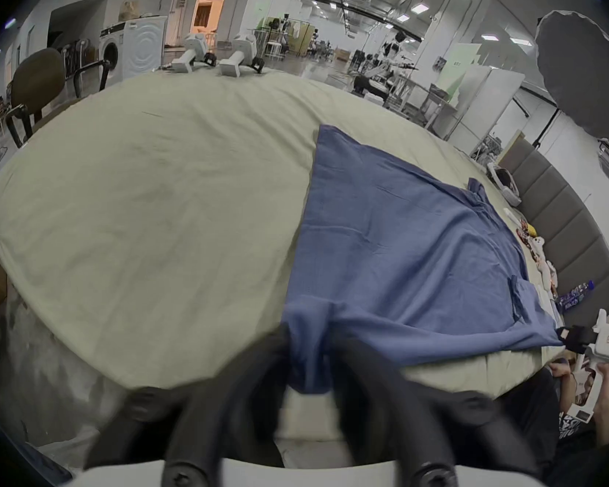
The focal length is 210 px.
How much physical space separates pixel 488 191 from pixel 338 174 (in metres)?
0.810

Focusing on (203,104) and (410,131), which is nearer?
(203,104)

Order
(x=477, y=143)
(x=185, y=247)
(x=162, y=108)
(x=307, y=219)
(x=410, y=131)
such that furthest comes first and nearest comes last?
(x=477, y=143), (x=410, y=131), (x=162, y=108), (x=307, y=219), (x=185, y=247)

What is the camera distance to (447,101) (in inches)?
96.84

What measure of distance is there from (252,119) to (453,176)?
60.6cm

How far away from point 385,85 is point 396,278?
175.35 inches

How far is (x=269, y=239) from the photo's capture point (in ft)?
0.675

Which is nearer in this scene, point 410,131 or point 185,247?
point 185,247

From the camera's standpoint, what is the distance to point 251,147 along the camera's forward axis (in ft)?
0.962

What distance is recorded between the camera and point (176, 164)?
231 mm

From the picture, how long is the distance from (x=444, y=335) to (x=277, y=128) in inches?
16.26

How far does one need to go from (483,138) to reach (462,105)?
3.729 feet

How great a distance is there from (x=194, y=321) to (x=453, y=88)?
438.2cm

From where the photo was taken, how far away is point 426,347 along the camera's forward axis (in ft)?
0.528

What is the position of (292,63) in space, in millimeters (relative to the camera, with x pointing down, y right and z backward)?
(-4322, -341, -3757)

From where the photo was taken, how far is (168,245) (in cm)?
16.9

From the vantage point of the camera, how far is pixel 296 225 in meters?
0.226

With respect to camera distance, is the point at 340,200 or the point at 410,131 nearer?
the point at 340,200

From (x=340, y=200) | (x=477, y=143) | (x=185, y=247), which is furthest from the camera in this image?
(x=477, y=143)

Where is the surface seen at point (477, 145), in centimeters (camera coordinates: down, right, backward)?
(-129.8, 232.5, -194.4)

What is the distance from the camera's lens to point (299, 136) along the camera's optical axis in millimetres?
353

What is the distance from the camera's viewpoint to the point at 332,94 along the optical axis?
0.668m

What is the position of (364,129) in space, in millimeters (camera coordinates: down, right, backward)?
(-309, 162, -492)
